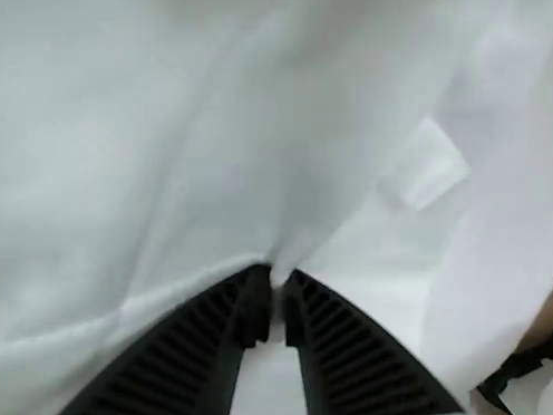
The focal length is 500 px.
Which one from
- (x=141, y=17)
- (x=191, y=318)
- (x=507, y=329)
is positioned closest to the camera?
(x=141, y=17)

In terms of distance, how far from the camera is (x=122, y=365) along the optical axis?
9.4cm

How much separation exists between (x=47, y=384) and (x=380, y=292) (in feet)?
0.287

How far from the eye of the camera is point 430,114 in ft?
0.386

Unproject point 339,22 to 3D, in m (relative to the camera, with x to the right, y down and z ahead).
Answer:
(0.012, -0.036, 0.098)

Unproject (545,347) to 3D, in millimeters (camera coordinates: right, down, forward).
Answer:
(104, 54, 191)

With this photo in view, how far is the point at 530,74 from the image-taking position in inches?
4.56

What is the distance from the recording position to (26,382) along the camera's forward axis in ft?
0.392

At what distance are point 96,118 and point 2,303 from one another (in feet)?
0.152

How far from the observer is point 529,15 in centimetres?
10.9

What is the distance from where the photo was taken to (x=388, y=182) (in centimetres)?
12.4

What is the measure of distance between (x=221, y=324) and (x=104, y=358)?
1.40 inches

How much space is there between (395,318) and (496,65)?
0.242 ft

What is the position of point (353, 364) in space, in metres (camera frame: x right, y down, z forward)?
(0.015, 0.029, 0.094)

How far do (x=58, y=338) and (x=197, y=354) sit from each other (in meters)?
0.040

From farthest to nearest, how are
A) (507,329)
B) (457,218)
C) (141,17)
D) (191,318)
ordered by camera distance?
(507,329), (457,218), (191,318), (141,17)

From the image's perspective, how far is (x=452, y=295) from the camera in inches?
5.87

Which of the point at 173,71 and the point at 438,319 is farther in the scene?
the point at 438,319

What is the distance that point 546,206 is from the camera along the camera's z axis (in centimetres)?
14.2

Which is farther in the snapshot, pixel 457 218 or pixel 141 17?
pixel 457 218

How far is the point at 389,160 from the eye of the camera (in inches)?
4.76

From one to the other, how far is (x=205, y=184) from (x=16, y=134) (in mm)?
37
